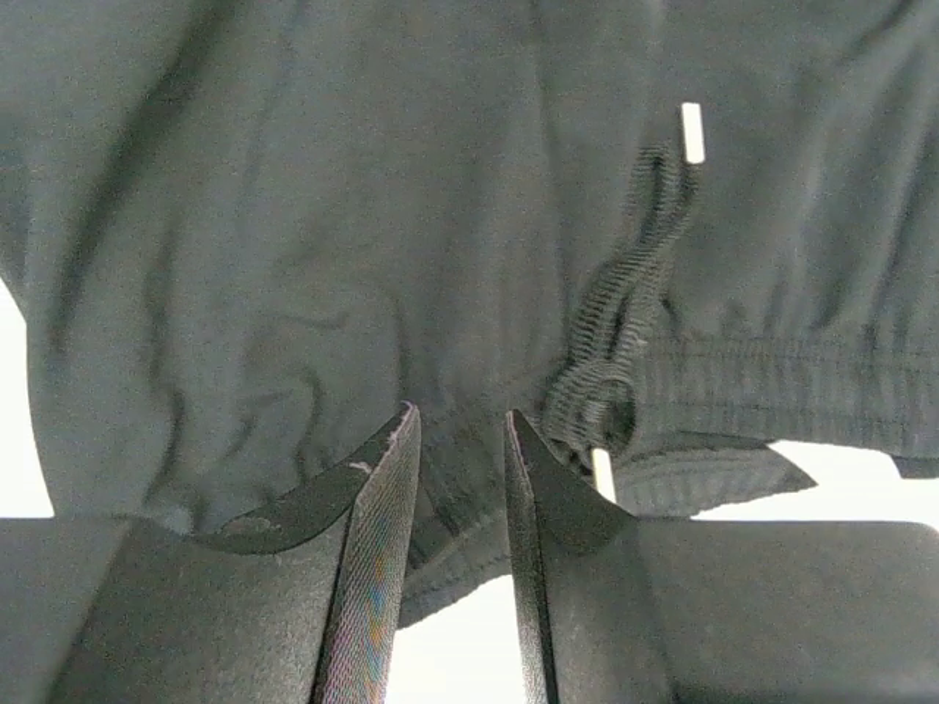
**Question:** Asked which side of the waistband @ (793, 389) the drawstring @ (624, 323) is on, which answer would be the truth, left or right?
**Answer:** Left

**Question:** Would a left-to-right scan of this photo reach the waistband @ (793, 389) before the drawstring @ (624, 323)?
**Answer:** No

